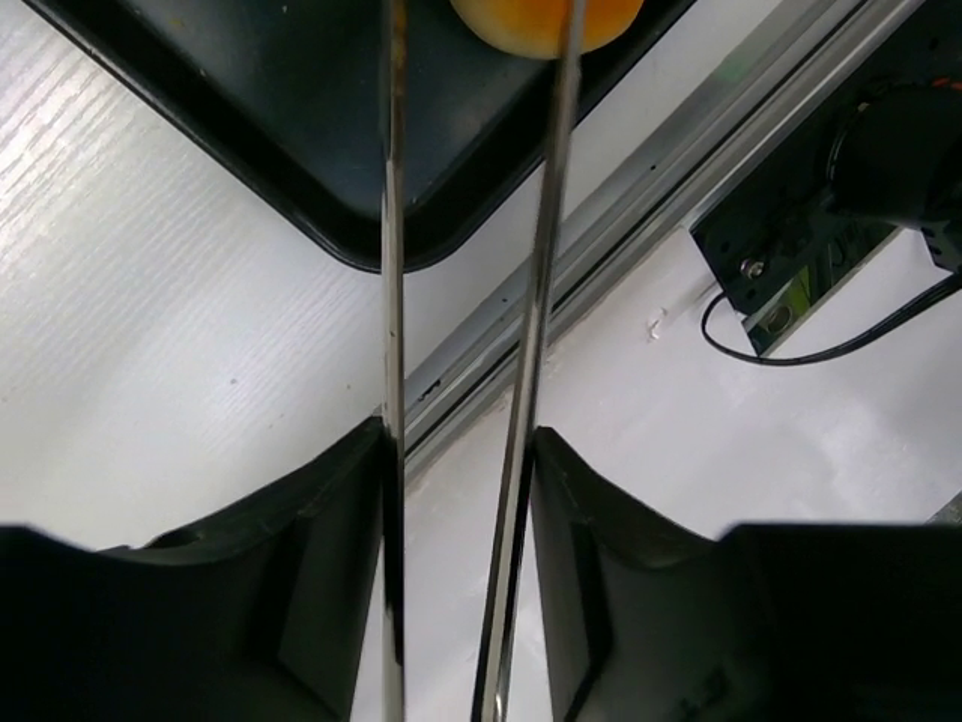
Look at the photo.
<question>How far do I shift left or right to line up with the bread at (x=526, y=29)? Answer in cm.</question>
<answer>Right by 2.0 cm</answer>
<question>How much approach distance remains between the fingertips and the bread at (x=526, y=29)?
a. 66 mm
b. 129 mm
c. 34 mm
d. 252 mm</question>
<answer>b</answer>
